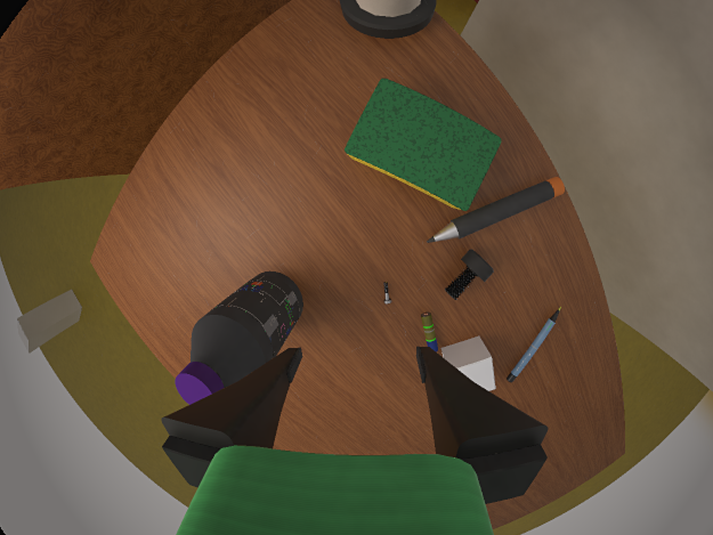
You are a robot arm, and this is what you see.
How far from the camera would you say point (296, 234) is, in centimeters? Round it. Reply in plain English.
Measured from the camera, point (296, 234) is 26 cm away.
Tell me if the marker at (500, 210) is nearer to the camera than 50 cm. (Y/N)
Y.
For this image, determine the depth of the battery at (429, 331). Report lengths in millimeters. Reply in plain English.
The battery at (429, 331) sits 262 mm from the camera.
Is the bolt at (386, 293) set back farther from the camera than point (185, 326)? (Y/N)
N.
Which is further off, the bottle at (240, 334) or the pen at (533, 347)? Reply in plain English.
Given the bottle at (240, 334) and the pen at (533, 347), the farther one from the lens is the pen.
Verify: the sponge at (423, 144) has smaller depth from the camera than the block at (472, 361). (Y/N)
Y.
